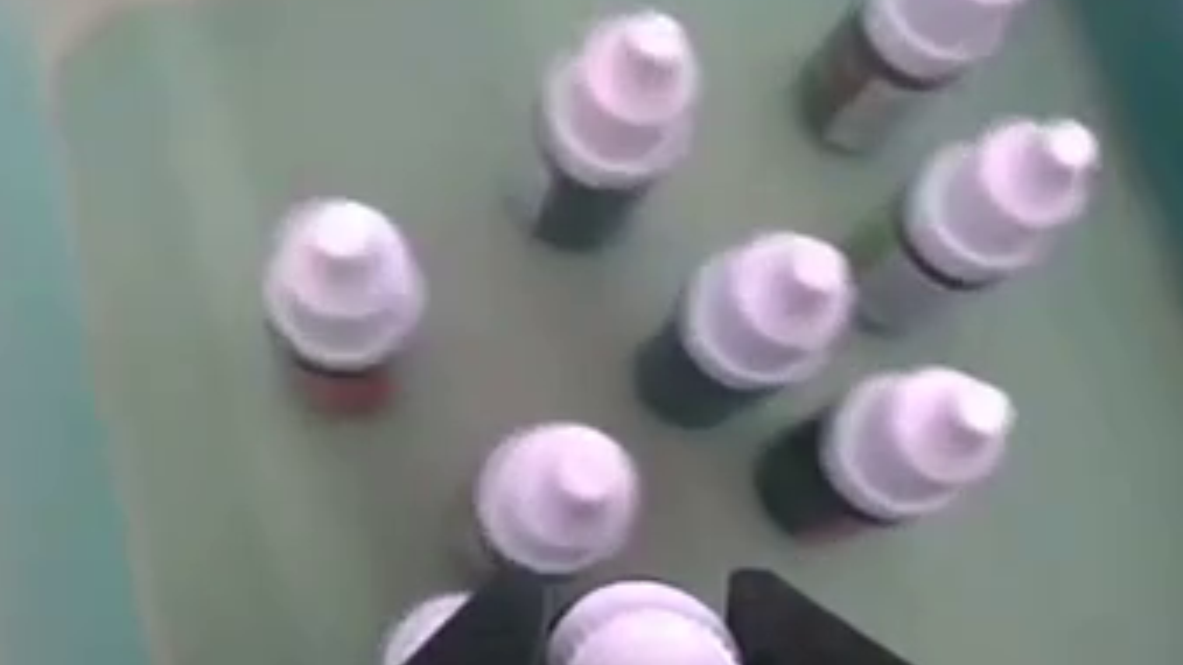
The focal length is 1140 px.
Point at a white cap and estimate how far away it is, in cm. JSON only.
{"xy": [348, 299], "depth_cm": 12.5}
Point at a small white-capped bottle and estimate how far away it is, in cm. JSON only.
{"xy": [642, 659], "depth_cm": 8.8}
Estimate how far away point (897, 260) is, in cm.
16.0
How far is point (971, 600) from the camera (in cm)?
16.9
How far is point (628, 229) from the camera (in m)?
0.174
